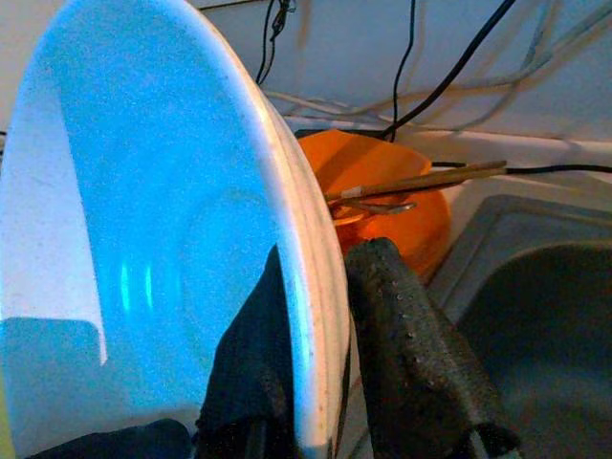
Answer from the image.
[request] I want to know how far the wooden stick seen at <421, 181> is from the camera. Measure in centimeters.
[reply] 27.6 centimeters, roughly.
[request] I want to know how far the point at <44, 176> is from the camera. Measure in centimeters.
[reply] 15.4 centimeters, roughly.
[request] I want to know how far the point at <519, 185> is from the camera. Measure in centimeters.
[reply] 38.8 centimeters, roughly.
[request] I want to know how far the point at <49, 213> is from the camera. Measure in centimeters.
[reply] 16.0 centimeters, roughly.
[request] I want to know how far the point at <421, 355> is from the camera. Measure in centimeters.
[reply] 6.1 centimeters, roughly.
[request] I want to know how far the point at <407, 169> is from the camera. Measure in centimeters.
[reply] 34.2 centimeters, roughly.
